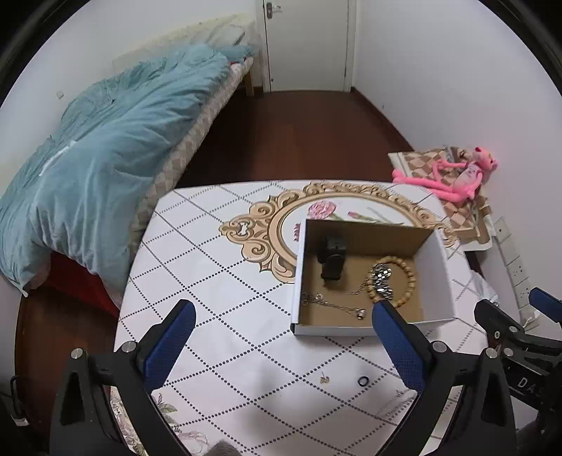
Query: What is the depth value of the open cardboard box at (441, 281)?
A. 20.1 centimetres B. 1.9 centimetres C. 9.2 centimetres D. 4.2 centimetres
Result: A
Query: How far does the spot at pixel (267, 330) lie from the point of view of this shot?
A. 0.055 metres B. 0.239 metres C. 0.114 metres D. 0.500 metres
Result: B
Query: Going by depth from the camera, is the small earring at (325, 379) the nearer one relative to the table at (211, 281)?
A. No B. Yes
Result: B
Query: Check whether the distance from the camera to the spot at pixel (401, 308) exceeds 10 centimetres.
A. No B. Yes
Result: B
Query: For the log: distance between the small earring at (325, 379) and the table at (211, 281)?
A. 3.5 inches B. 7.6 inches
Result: B
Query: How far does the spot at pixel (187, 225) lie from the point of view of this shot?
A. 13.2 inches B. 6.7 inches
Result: A
